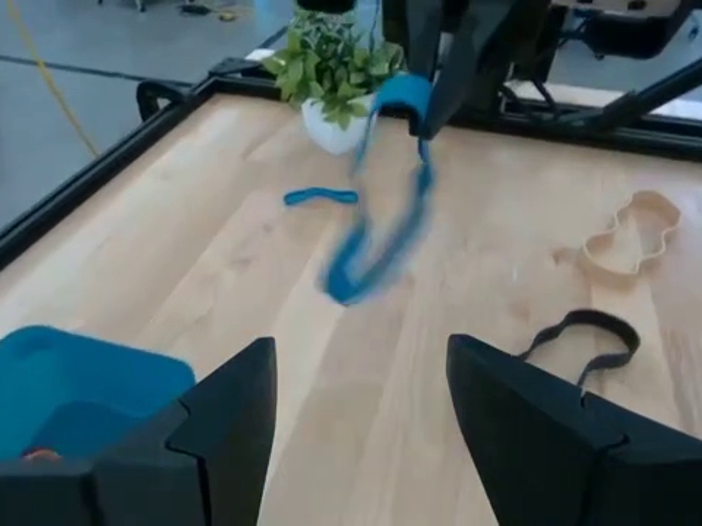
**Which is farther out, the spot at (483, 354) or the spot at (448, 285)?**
spot at (448, 285)

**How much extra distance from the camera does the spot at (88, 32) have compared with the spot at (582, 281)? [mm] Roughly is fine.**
2980

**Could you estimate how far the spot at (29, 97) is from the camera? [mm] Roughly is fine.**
2602

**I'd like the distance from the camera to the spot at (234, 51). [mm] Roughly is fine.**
3136

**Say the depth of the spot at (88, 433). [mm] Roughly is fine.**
287

